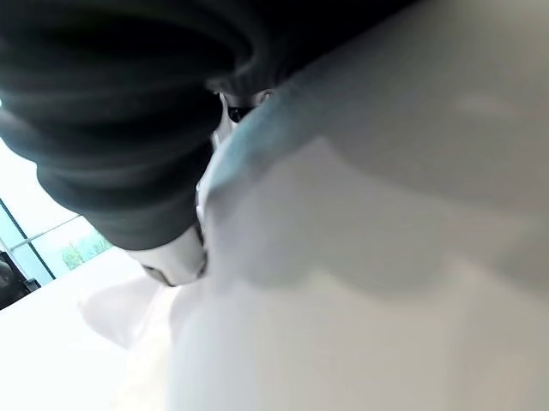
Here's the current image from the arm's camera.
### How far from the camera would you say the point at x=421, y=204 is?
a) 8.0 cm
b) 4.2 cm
a)

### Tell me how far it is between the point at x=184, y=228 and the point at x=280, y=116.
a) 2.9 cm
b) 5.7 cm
b)

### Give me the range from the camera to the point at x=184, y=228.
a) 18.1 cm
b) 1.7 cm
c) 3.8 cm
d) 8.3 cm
d)

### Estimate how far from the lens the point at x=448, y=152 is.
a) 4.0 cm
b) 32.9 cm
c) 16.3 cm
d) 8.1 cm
d)

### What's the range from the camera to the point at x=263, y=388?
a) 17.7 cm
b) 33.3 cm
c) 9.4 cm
c)

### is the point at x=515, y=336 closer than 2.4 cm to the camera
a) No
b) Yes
a)

